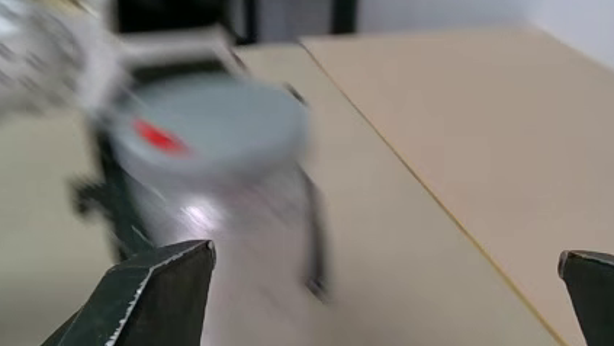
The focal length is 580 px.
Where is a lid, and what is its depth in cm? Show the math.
Pixel: (195, 130)
Endpoints: (114, 148), (303, 107)
Size in pixels = √((303 − 114)² + (148 − 107)²) = 193 px
Real size ≈ 5.2 cm
Depth = focal length × real size / size in pixels = 580 × 5.2 / 193 = 15.6 cm
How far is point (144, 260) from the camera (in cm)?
8.3
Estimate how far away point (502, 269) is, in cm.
42.5
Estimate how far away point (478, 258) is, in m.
0.433
